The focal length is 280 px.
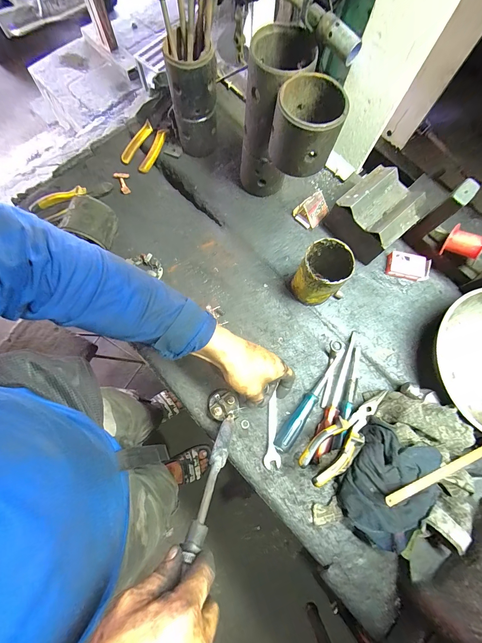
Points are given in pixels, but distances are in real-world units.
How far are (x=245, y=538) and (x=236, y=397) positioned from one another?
101.3cm

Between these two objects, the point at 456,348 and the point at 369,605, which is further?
the point at 456,348

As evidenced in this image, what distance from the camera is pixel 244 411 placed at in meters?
0.470

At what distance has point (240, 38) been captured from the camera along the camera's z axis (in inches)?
18.45

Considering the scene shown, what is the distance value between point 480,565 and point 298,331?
0.385 meters

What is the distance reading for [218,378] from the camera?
19.18 inches

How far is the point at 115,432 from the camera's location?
18.75 inches

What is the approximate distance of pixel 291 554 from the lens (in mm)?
1116

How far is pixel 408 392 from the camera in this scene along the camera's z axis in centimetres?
45.5

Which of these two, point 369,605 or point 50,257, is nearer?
point 50,257

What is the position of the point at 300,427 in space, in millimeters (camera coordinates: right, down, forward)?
(96, 172, 447)

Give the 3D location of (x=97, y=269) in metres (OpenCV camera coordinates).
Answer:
(-0.152, -0.055, 0.292)

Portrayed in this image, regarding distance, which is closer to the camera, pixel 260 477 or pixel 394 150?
pixel 260 477

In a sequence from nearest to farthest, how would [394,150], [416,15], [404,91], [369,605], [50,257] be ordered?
[50,257]
[369,605]
[416,15]
[404,91]
[394,150]

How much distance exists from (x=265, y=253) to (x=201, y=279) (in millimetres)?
134

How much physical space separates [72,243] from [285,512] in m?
0.473

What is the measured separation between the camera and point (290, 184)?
1.886 ft

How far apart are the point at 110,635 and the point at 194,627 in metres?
0.061

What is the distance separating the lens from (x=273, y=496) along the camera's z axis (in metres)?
0.433

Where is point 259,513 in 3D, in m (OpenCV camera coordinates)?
(0.075, 0.794, 1.139)

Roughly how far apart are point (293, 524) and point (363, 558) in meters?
0.113

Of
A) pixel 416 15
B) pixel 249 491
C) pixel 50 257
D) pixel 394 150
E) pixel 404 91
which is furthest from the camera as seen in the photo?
pixel 249 491

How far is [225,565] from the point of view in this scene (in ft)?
3.646
